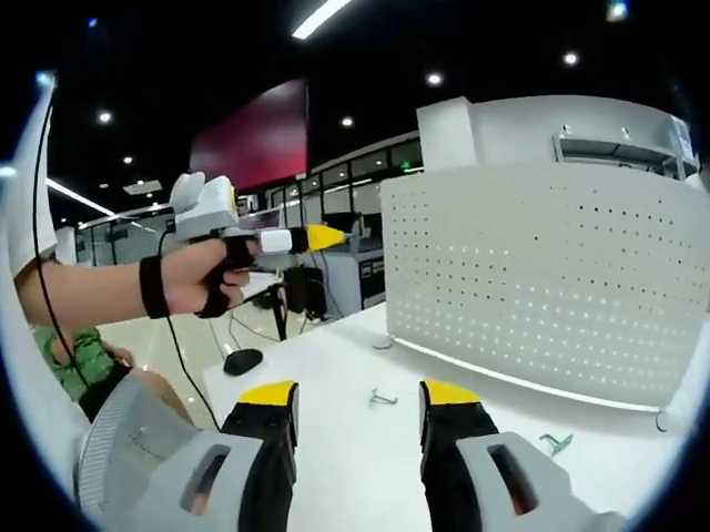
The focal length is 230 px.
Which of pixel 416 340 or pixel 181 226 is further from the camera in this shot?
pixel 416 340

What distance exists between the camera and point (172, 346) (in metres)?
1.98

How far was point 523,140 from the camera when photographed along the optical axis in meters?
1.84

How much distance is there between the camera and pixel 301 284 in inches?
106.29

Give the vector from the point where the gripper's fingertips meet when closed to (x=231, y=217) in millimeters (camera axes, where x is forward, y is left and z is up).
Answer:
(78, 139, 112)

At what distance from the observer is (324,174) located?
16.614 ft

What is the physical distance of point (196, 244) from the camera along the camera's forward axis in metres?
0.19

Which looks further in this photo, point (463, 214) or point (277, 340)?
point (277, 340)

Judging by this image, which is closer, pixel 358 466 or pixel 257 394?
pixel 257 394

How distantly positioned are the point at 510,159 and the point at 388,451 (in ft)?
9.56

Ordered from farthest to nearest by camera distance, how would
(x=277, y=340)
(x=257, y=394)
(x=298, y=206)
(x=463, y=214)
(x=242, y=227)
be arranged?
(x=298, y=206) → (x=277, y=340) → (x=242, y=227) → (x=463, y=214) → (x=257, y=394)

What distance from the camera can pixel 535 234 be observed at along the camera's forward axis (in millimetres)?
275

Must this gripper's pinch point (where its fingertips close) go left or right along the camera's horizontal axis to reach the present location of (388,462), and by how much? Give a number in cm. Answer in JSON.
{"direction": "right", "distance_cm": 2.7}

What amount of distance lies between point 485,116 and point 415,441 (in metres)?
3.19

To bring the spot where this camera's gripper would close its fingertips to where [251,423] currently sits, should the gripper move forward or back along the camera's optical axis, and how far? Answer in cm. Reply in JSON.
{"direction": "back", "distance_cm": 6.2}

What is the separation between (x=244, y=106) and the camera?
0.59m

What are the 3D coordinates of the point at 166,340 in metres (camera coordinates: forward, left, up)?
(2.083, 2.359, -0.819)

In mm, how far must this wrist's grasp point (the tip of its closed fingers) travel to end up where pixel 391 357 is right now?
381

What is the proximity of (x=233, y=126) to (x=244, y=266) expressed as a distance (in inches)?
28.41

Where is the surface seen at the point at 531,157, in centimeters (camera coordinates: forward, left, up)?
(183.2, -192.0, 129.4)

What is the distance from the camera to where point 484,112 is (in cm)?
206.7

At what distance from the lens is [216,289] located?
0.21 m

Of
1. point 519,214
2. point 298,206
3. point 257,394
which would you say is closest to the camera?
point 257,394

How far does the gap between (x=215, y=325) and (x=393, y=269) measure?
2877 millimetres

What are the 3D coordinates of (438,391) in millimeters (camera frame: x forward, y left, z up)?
(87, -34, -50)

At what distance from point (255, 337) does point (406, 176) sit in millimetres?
2346

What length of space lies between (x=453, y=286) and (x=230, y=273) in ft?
1.19
